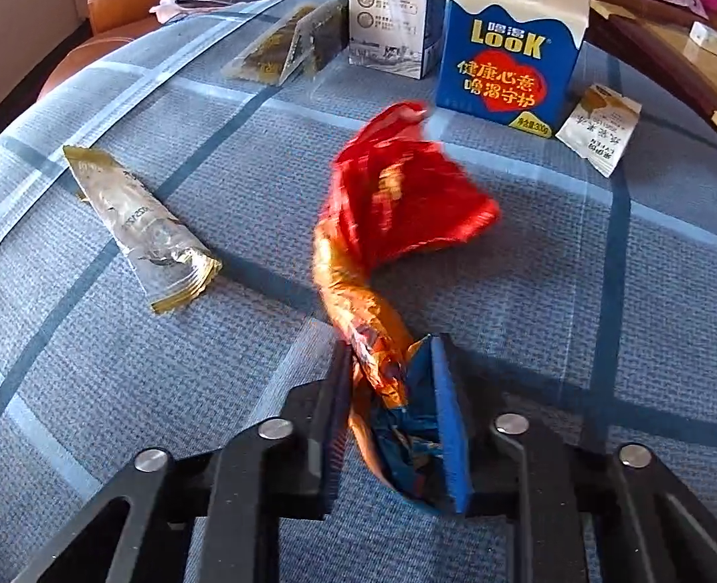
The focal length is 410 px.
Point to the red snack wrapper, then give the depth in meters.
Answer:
[406,203], 0.142 meters

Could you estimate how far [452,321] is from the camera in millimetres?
144

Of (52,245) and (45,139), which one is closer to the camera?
(52,245)

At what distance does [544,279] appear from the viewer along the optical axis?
151mm

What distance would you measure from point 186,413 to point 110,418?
0.104 ft

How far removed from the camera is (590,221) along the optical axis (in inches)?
6.46

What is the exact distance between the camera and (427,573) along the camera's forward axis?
0.098 meters

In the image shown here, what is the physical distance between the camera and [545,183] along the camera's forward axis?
177 mm

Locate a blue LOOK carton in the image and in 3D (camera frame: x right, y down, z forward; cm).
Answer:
[509, 36], at (7.4, -12.6, 16.7)

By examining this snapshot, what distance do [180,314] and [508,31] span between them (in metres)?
0.197

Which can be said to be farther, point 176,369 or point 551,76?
point 551,76

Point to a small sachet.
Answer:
(600, 130)

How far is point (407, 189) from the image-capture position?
0.140 metres

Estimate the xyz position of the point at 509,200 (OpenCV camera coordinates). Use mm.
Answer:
(68, -40, 174)

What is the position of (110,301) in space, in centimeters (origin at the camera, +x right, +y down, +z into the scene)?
(-10.3, 0.7, 14.9)

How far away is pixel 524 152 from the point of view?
0.188 meters

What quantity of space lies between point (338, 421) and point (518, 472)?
0.039 metres

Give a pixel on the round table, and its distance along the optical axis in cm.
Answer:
[693, 317], 13.4 cm

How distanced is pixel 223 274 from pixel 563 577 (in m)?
0.148

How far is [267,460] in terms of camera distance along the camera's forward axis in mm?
72

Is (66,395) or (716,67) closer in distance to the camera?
(66,395)
